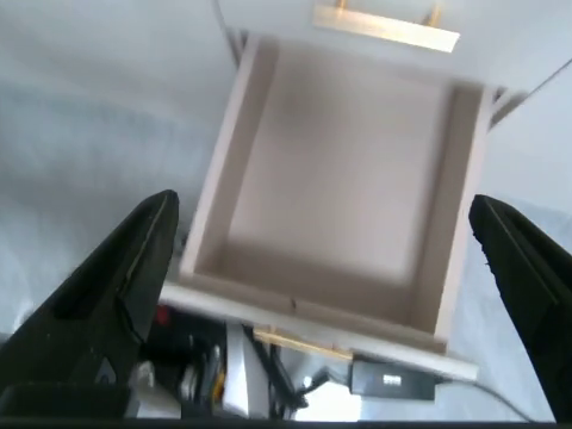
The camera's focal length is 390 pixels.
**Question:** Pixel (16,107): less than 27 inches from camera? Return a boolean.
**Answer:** false

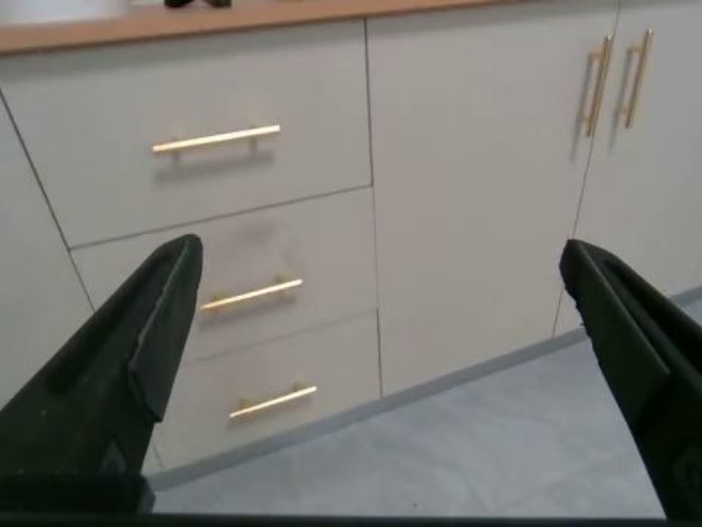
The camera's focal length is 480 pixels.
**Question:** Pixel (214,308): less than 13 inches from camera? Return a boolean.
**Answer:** false

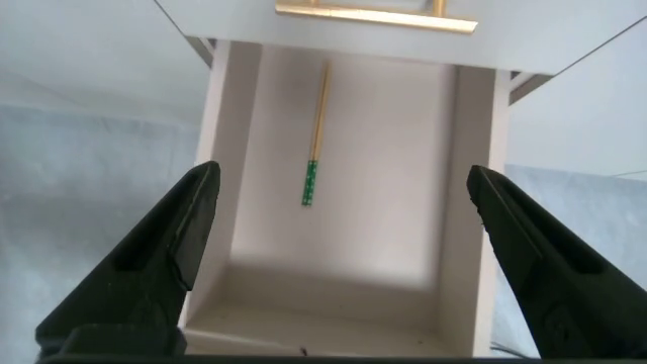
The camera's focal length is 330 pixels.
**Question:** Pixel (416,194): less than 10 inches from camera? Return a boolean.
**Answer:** false

